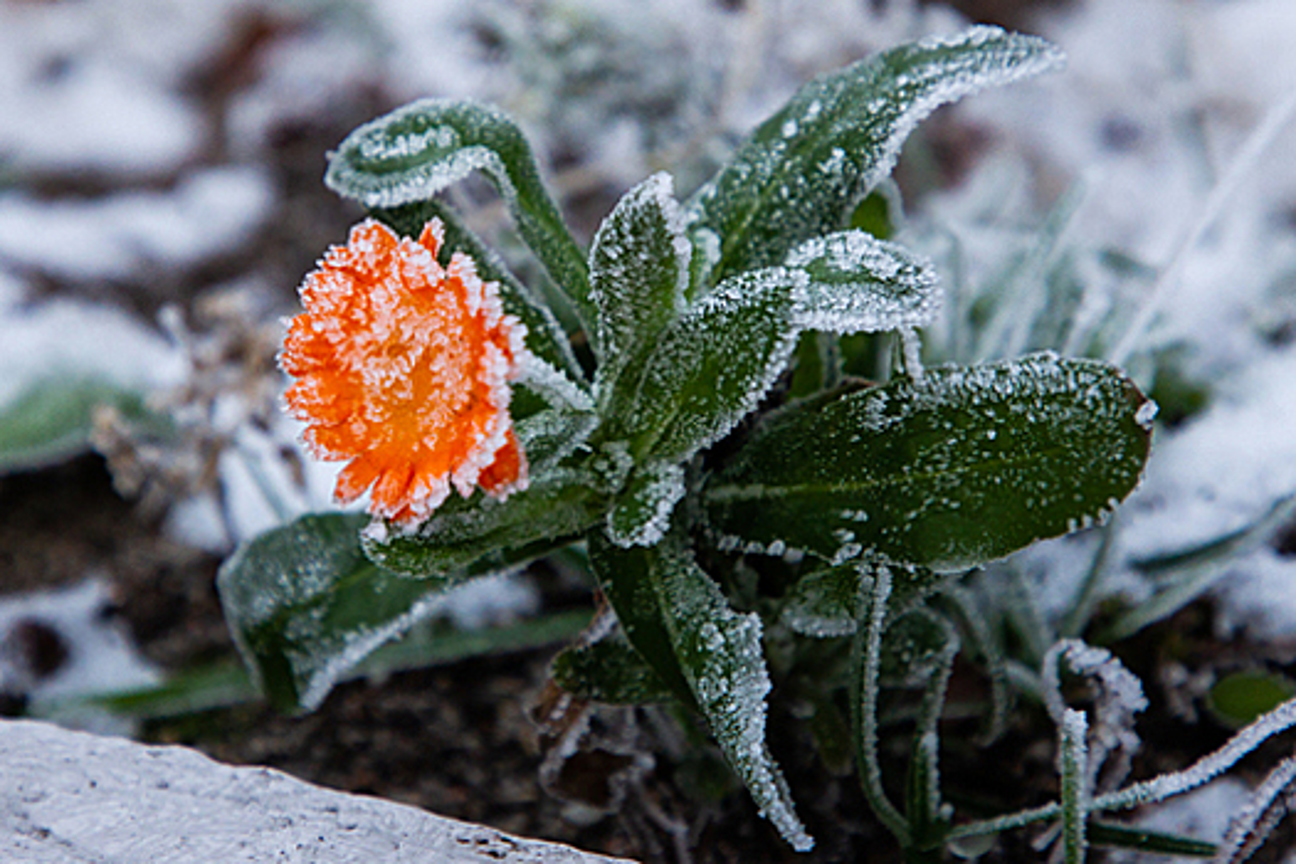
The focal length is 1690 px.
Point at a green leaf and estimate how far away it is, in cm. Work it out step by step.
Position in the image: (936, 467)
Opposite edges: (709, 507), (1149, 423)
Apparent size = √((1149 - 709)² + (507 - 423)²) = 448 px
Real size ≈ 6.8 cm
Depth = focal length × real size / apparent size = 1690 × 6.8 / 448 = 25.7 cm
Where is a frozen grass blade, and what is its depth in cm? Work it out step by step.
Position in the image: (870, 702)
Opposite edges: (875, 569), (904, 847)
Apparent size = √((904 - 875)² + (847 - 569)²) = 280 px
Real size ≈ 4.4 cm
Depth = focal length × real size / apparent size = 1690 × 4.4 / 280 = 26.6 cm
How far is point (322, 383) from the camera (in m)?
0.239
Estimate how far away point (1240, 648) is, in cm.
32.9
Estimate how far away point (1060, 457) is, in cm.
25.0
